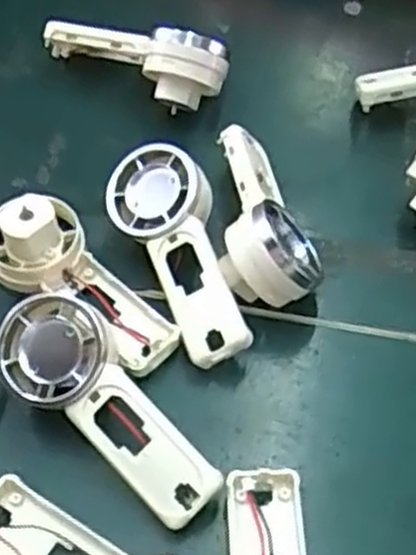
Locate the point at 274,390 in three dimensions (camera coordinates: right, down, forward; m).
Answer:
(0.025, 0.043, 0.303)

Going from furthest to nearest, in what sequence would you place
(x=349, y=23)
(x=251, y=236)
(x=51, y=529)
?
(x=349, y=23), (x=251, y=236), (x=51, y=529)

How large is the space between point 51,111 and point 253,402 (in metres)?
0.183

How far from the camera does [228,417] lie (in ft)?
0.974

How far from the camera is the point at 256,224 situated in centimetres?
30.7

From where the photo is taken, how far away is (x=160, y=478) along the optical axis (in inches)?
10.43

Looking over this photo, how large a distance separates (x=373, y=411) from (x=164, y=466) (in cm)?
8.4

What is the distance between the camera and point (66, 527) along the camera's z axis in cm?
26.1

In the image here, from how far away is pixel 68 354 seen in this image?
28.0 cm

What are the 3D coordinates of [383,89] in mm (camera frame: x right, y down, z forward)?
(83, -89, 380)

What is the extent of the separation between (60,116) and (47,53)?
0.132ft

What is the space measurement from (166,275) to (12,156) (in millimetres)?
111

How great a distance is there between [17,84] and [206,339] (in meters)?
0.186

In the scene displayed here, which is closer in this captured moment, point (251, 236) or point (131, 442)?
point (131, 442)

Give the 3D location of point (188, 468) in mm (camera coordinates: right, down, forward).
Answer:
(-7, 63, 262)

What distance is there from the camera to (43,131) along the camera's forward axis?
38.6 centimetres

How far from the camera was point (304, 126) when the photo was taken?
1.278 ft

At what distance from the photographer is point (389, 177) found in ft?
1.194

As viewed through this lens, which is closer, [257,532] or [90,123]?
[257,532]

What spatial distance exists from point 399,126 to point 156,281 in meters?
0.152

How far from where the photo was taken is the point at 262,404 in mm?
300

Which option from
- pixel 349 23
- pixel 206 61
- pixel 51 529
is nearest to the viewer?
pixel 51 529

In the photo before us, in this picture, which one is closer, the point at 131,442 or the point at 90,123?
the point at 131,442
